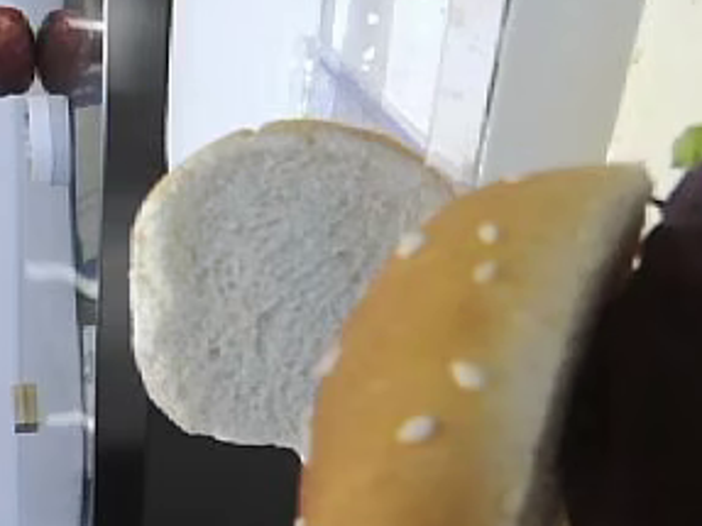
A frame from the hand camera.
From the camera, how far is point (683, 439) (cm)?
About 12.3 cm.
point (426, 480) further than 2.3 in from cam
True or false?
true
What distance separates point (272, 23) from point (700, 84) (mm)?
Somewhere around 300 mm.
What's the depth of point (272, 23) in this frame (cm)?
Looks like 49.0 cm.
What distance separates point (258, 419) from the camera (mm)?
It's 293 mm away.
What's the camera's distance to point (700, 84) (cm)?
21.2 cm or so.
